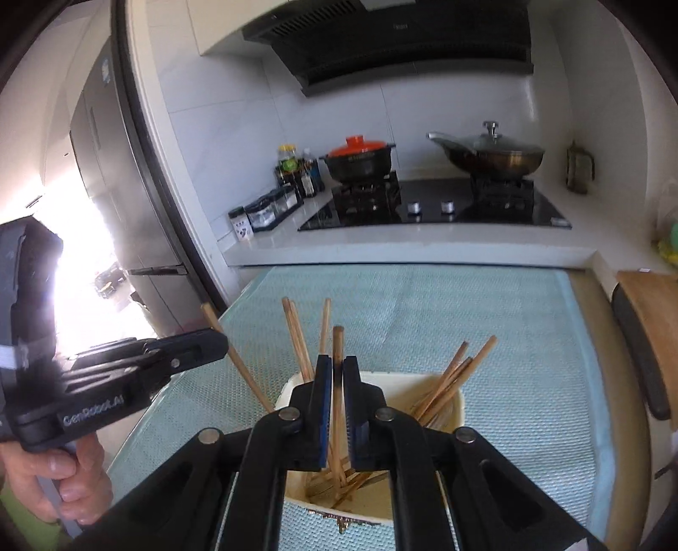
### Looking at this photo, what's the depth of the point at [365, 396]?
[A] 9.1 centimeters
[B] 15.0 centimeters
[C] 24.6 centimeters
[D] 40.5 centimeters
A

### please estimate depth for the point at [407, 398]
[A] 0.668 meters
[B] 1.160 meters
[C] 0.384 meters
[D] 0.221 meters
D

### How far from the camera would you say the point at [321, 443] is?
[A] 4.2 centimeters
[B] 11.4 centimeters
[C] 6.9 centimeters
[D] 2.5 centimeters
C

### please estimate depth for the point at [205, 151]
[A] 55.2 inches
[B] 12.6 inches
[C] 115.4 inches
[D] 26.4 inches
D

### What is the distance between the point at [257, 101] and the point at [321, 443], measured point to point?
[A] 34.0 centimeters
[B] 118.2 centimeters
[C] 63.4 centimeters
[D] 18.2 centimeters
B

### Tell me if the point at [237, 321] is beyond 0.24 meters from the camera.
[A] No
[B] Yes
B

